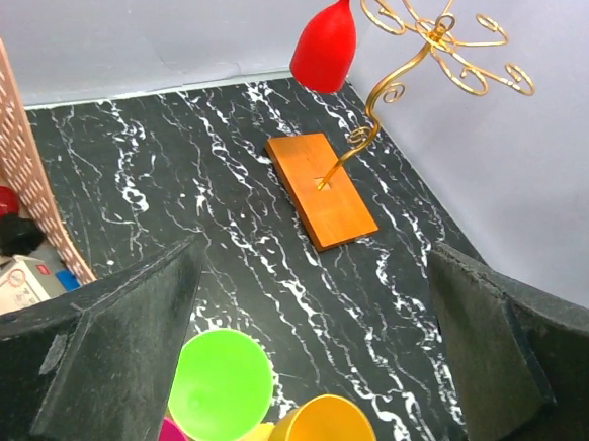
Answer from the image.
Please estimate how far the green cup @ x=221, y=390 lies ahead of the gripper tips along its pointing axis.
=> 0.7 centimetres
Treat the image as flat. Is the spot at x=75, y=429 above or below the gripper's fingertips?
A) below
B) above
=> A) below
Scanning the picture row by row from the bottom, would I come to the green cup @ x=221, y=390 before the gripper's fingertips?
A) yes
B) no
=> A) yes
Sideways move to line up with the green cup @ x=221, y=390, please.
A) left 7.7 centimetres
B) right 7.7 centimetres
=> A) left 7.7 centimetres
